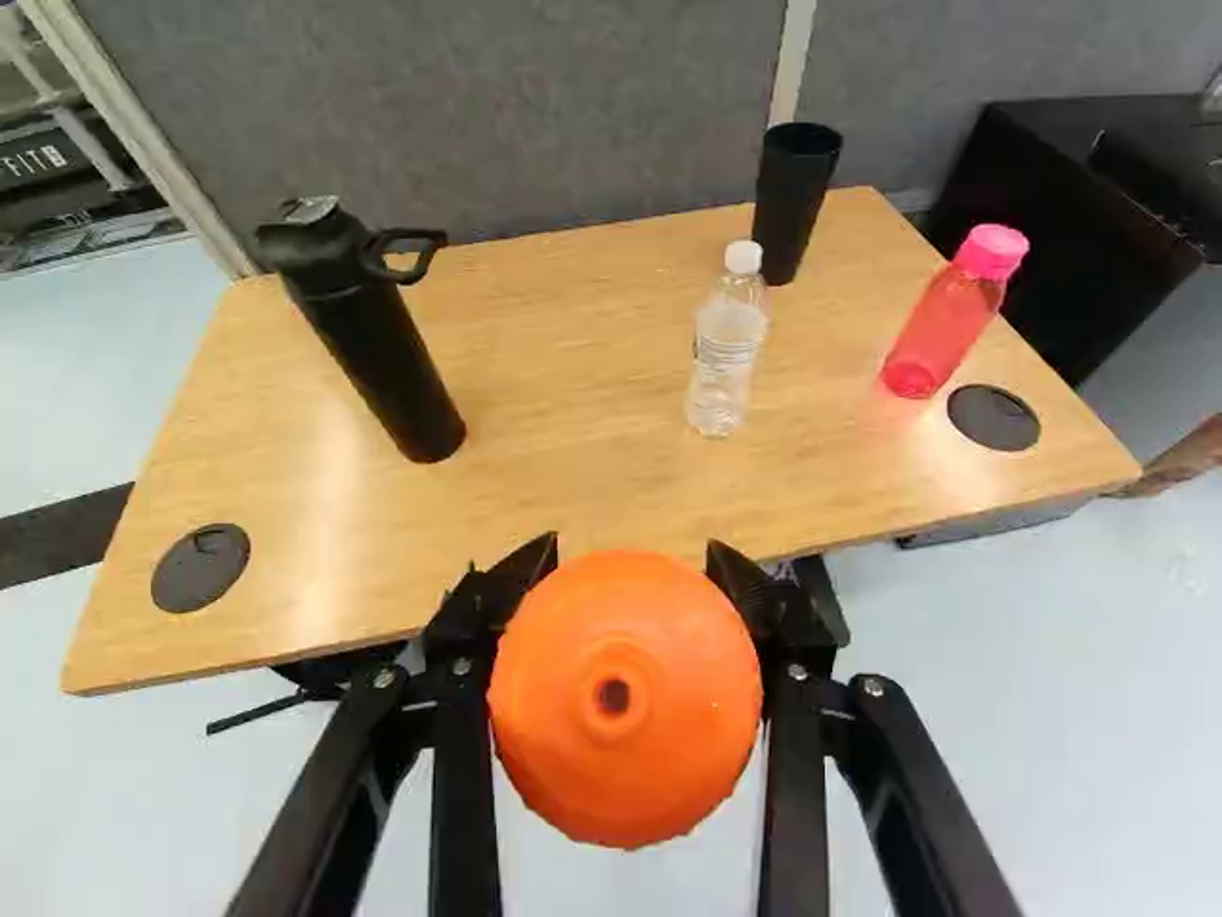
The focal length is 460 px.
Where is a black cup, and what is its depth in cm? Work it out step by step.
Location: (791, 220)
Endpoints: (756, 191), (817, 212)
Size in pixels = √((817 − 756)² + (212 − 191)²) = 65 px
Physical size ≈ 7.9 cm
Distance from the camera = focal length × physical size / size in pixels = 460 × 7.9 / 65 = 55.9 cm
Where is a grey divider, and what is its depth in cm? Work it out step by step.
Location: (478, 119)
Endpoints: (157, 121), (764, 121)
Size in pixels = 764 − 157 = 607 px
Physical size ≈ 83.1 cm
Distance from the camera = focal length × physical size / size in pixels = 460 × 83.1 / 607 = 63.0 cm
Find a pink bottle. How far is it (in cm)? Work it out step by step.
Location: (965, 295)
Endpoints: (926, 291), (982, 331)
Size in pixels = √((982 − 926)² + (331 − 291)²) = 69 px
Physical size ≈ 6.6 cm
Distance from the camera = focal length × physical size / size in pixels = 460 × 6.6 / 69 = 44.0 cm
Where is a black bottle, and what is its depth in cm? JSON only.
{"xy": [325, 253], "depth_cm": 31.1}
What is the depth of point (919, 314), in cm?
46.4
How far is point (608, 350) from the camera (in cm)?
59.1
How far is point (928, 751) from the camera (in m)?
0.10
